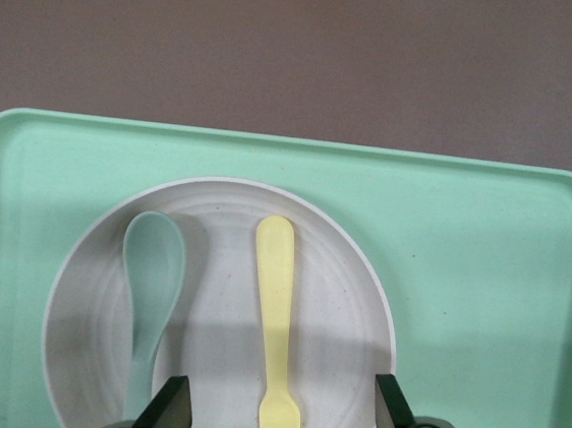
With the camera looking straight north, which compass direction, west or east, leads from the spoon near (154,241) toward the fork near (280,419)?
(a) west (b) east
(b) east
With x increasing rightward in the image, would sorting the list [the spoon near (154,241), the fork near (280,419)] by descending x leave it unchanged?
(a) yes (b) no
(b) no
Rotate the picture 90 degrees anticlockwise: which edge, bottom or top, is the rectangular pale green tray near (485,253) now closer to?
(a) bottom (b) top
(b) top
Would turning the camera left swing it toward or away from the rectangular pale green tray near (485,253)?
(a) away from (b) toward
(a) away from
